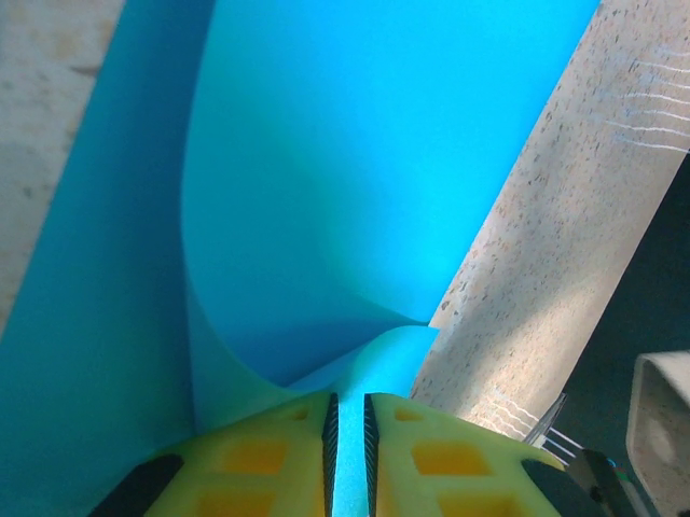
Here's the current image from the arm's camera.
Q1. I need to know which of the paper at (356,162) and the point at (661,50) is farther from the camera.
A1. That would be the point at (661,50).

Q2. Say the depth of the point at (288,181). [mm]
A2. Its depth is about 62 mm.

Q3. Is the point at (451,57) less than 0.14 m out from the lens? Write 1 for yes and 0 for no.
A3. 1

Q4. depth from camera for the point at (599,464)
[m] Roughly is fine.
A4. It's roughly 0.14 m from the lens.

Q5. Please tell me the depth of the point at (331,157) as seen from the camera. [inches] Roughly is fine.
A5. It's about 3 in away.

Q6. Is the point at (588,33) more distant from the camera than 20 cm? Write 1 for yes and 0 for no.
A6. 0

